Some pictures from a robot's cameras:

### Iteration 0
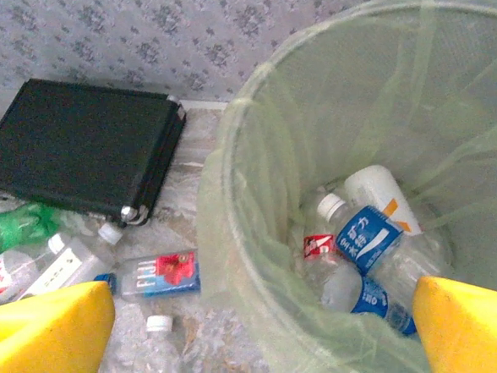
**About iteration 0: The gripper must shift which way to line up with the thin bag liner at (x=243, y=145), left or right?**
left


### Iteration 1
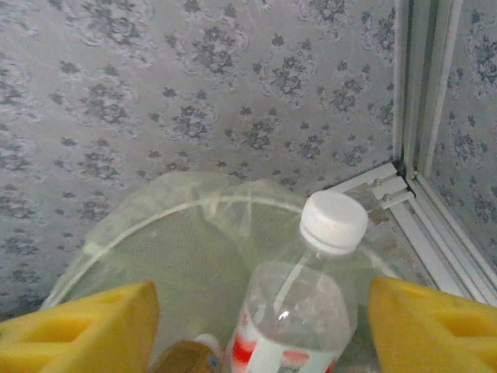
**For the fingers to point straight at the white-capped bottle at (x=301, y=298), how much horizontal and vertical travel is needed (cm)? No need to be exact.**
2 to the right; 6 down


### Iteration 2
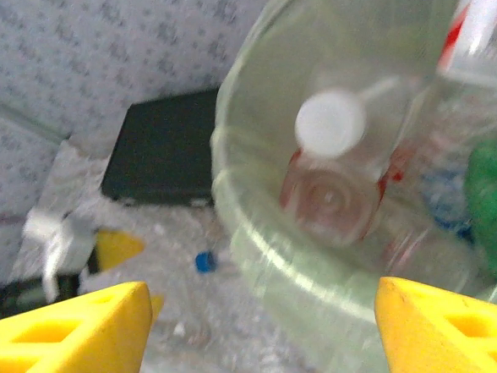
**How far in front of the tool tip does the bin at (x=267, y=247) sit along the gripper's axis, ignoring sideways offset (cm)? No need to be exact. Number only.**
7

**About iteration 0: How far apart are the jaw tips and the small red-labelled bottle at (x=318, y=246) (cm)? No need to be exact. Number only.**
32

